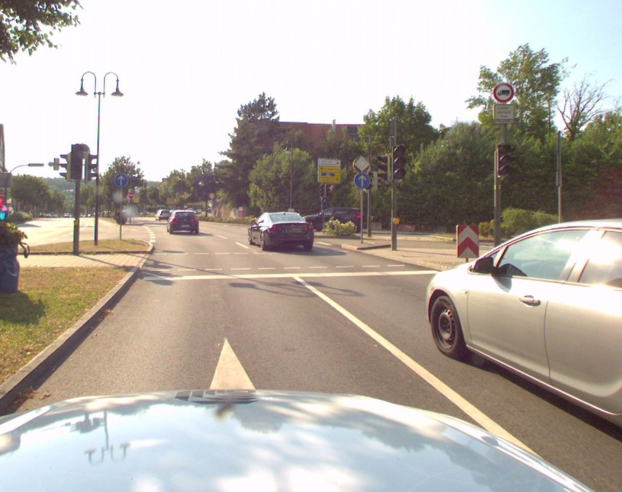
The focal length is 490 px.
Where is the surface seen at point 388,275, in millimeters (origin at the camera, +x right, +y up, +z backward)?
(1555, -610, -11221)

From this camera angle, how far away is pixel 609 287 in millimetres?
3585

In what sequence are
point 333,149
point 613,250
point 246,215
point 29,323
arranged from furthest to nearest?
point 333,149
point 246,215
point 29,323
point 613,250

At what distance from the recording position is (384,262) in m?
14.0

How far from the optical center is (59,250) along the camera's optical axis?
15.6 metres

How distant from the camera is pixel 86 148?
56.4ft

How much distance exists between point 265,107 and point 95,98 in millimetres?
48525

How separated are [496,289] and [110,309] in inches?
204

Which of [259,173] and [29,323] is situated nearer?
[29,323]

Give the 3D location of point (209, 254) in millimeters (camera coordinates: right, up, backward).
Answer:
(-3394, -284, -15903)

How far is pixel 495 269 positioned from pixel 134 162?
5745cm

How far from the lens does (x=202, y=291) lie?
349 inches

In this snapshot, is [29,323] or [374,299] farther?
[374,299]

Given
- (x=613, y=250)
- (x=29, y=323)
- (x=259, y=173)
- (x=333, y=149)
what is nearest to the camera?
(x=613, y=250)

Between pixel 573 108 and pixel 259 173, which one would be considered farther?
pixel 573 108

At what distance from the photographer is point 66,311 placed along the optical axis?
6275 millimetres

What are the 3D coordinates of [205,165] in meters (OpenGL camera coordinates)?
(-12.16, 9.02, -54.29)

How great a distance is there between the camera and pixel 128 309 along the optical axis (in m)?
7.16

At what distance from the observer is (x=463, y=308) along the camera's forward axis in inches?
203

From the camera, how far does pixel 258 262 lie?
45.2ft

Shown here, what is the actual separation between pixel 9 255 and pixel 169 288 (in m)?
2.94

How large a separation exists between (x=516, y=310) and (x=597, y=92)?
63.4m

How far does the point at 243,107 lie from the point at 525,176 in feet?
132
